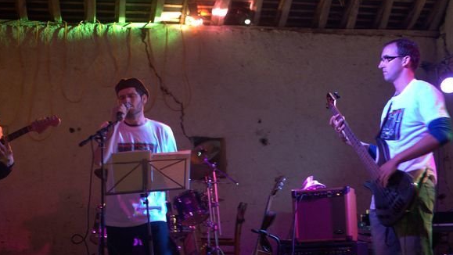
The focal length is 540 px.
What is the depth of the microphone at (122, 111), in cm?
381.1
